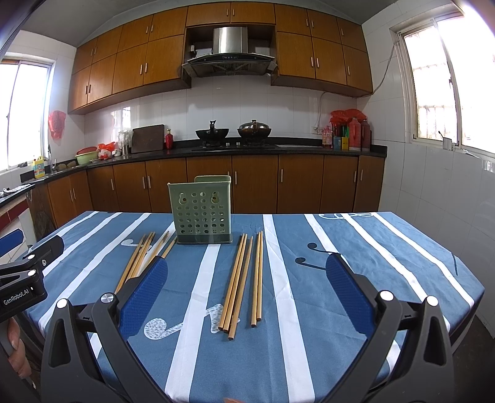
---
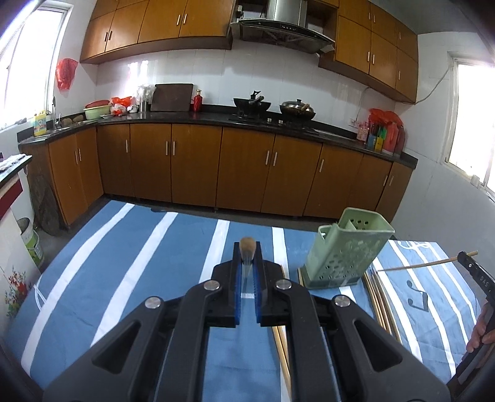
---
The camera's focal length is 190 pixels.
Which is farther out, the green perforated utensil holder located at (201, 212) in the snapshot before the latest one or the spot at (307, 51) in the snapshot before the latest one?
The spot at (307, 51) in the snapshot before the latest one.
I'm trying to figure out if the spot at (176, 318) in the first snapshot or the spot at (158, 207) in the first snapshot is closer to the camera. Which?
The spot at (176, 318) in the first snapshot.
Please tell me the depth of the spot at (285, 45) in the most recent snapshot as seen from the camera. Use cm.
Roughly 132.1 centimetres.
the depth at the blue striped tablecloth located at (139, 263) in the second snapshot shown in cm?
Roughly 29.3 centimetres.
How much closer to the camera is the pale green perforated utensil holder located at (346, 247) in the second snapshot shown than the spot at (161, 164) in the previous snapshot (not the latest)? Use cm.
120.8 centimetres.
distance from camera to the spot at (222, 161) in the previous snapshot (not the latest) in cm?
Roughly 149.3 centimetres.
